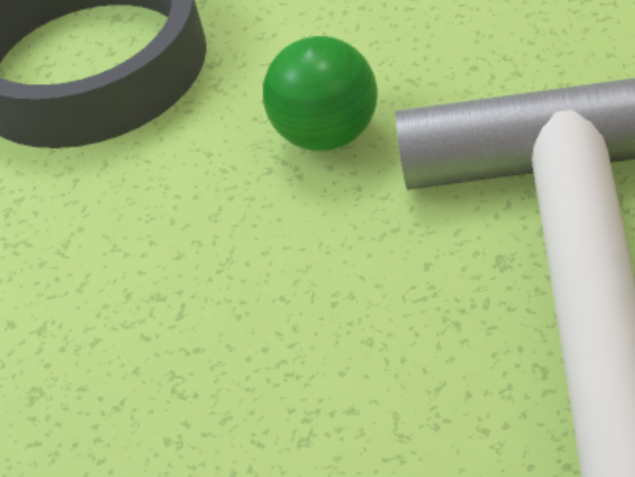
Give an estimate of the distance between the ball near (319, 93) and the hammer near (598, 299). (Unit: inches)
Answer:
5.0 inches.
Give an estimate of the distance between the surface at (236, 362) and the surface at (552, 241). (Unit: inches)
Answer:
4.1 inches.
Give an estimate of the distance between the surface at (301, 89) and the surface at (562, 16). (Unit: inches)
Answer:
4.6 inches.
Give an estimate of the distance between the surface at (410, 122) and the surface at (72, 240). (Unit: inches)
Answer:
4.9 inches.
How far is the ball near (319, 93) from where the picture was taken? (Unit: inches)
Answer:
20.9 inches.
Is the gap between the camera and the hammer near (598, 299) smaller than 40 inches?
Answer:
Yes.
